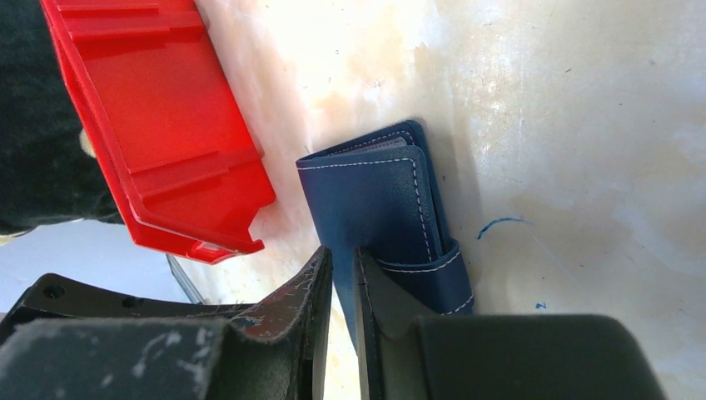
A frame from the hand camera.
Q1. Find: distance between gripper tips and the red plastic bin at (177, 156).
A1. That's about 11.5 centimeters.

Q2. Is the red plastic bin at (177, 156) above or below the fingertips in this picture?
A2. The red plastic bin at (177, 156) appears above the fingertips in the picture.

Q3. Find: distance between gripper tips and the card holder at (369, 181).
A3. That's about 3.7 centimeters.

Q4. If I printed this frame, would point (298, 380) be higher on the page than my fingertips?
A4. No.

